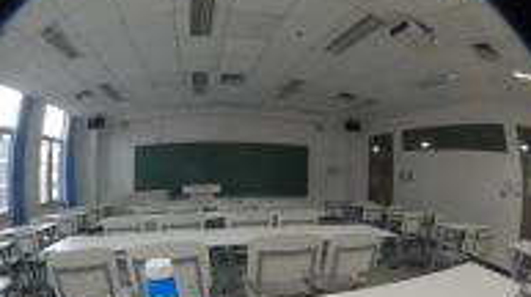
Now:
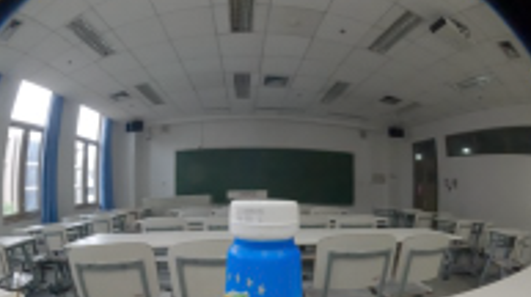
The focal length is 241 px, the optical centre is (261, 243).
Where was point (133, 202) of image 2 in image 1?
[94, 199]
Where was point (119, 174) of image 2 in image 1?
[81, 171]
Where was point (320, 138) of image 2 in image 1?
[275, 132]
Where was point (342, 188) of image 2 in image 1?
[296, 180]
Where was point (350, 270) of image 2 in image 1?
[280, 265]
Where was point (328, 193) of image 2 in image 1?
[282, 186]
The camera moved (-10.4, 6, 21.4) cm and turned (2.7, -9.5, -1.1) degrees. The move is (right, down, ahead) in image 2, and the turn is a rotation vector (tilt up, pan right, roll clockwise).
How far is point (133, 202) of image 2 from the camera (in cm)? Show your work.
In image 1: (94, 199)
Lens distortion: too large to triangulate
Depth by eye ≈ 521.7 cm
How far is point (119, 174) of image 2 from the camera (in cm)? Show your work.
In image 1: (81, 171)
Lens distortion: too large to triangulate
Depth by eye ≈ 505.0 cm
